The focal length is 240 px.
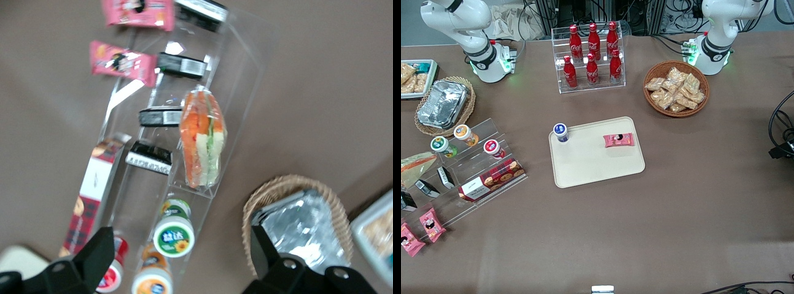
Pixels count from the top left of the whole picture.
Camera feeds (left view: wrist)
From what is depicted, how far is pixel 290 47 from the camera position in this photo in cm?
49.9

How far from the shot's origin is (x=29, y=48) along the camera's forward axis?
0.469 m

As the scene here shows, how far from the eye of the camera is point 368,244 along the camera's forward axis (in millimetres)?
575

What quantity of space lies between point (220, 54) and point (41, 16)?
1.182 ft

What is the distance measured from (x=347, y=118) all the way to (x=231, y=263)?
44.6cm

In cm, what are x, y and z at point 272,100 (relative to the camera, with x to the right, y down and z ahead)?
(16.1, -10.4, 51.9)

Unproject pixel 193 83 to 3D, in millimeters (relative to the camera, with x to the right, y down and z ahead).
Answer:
(-11, -135, 499)

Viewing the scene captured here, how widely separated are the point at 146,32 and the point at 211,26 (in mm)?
169

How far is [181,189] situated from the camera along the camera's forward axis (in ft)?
1.783

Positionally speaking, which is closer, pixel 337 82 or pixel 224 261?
pixel 337 82

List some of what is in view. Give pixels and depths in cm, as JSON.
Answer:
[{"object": "sandwich", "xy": [202, 138], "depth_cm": 27.5}]

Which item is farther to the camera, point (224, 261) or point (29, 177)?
point (224, 261)

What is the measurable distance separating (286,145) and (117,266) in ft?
1.384

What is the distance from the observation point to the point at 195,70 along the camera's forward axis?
36.1cm

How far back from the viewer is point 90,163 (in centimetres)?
41.0

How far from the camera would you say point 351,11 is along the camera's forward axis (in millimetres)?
491

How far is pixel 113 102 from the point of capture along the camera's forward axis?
1.641 ft
